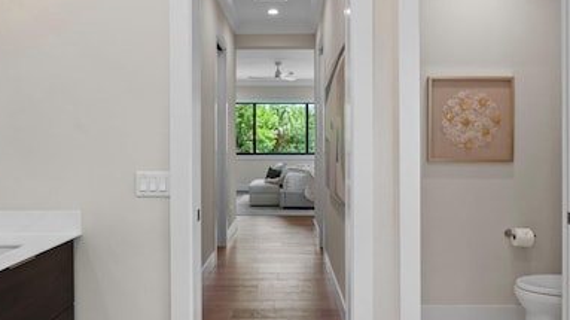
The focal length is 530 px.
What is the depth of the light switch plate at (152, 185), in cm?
225.0
